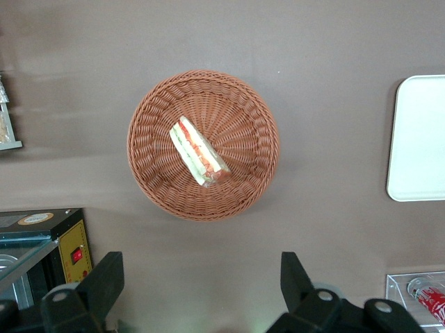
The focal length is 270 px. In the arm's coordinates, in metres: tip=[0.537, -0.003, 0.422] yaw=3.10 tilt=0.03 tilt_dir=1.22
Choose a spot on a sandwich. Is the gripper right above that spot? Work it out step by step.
Sandwich: at (198, 152)
Going straight down, the gripper lands at: (217, 168)
Gap right in the picture ≈ -0.034 m
Gap up in the picture ≈ 0.024 m
Picture right, in the arm's axes = (cos(yaw), sin(yaw)) = (cos(3.10), sin(3.10)) = (-0.999, 0.042)
Picture up, in the arm's axes = (-sin(yaw), cos(yaw)) = (-0.042, -0.999)
Move = gap right × picture right + gap up × picture up = -0.034 × (-0.999, 0.042) + 0.024 × (-0.042, -0.999) = (0.033, -0.025) m
Target = tip + move = (0.537, -0.003) + (0.033, -0.025) = (0.570, -0.028) m
Distance to move = √(0.033² + (-0.025)²) = 0.041 m
Lined up (within 0.02 m)? 0.041 ≥ 0.02, so no
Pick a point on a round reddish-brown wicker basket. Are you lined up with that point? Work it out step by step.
Round reddish-brown wicker basket: at (150, 188)
Going straight down, the gripper lands at: (217, 168)
Gap right in the picture ≈ -0.139 m
Gap up in the picture ≈ -0.055 m
Picture right, in the arm's axes = (cos(yaw), sin(yaw)) = (cos(3.10), sin(3.10)) = (-0.999, 0.042)
Picture up, in the arm's axes = (-sin(yaw), cos(yaw)) = (-0.042, -0.999)
Move = gap right × picture right + gap up × picture up = -0.139 × (-0.999, 0.042) + (-0.055) × (-0.042, -0.999) = (0.141, 0.049) m
Target = tip + move = (0.537, -0.003) + (0.141, 0.049) = (0.678, 0.046) m
Distance to move = √(0.141² + 0.049²) = 0.149 m
Lined up (within 0.02 m)? 0.149 ≥ 0.02, so no
